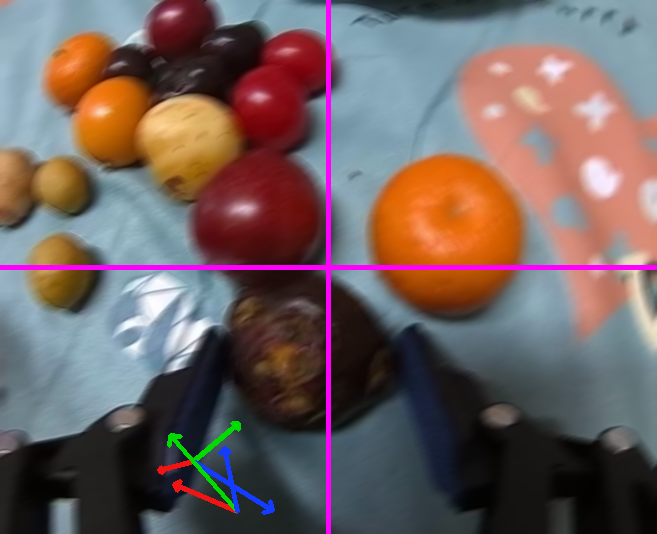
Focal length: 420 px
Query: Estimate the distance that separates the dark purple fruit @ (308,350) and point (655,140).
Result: About 17.1 cm
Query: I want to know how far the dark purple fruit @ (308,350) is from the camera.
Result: About 10.6 cm
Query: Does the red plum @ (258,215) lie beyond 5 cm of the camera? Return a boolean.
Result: True
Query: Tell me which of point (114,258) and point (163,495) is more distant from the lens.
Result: Point (114,258)
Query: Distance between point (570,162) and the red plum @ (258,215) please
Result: About 12.0 cm
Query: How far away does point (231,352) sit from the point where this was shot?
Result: About 11.4 cm
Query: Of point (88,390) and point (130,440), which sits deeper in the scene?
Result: Point (88,390)
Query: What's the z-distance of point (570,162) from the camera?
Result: About 14.1 cm
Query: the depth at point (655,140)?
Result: About 13.9 cm
